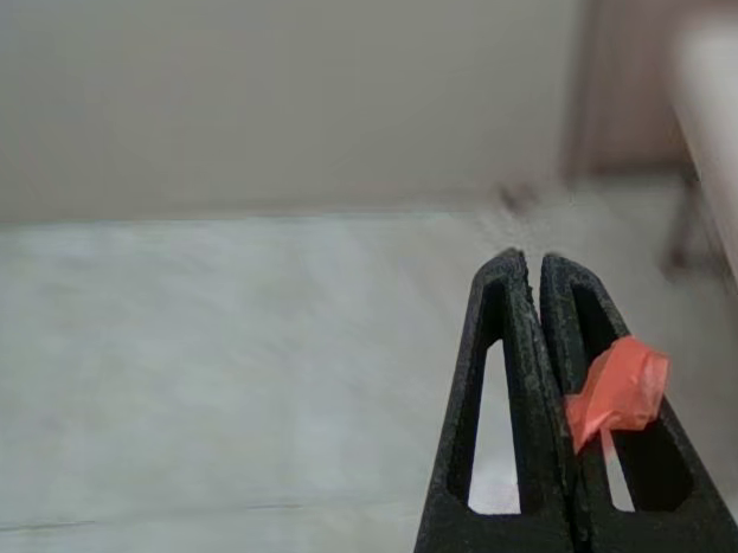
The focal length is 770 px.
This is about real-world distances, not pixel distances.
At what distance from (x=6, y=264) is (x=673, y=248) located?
941 millimetres

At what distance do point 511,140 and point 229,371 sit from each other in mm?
481

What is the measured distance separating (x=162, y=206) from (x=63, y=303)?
192 millimetres

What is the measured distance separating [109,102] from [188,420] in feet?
1.355

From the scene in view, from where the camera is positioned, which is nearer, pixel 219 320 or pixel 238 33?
pixel 238 33

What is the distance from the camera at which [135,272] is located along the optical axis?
1.136 metres

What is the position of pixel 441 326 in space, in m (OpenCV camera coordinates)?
(0.096, 0.066, 1.019)

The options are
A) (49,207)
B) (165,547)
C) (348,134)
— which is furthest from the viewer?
(49,207)

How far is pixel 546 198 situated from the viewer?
109.7 centimetres

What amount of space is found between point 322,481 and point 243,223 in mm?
421

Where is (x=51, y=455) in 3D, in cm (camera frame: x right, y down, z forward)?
(-38.8, 22.1, 99.4)

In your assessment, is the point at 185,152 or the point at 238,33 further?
the point at 185,152

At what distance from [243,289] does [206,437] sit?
218 mm

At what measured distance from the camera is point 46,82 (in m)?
1.004

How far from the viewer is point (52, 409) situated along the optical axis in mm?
1032

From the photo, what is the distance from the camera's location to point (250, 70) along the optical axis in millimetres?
961

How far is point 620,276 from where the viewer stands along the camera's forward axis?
40.61 inches

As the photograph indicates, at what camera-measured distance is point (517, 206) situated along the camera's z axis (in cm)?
110.4

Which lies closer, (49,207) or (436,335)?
(436,335)

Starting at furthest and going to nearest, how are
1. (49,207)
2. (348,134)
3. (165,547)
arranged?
(49,207) → (348,134) → (165,547)

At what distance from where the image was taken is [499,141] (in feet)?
3.353

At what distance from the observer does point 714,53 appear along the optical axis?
0.670m

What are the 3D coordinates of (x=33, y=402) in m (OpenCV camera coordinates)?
(-0.426, 0.162, 1.041)
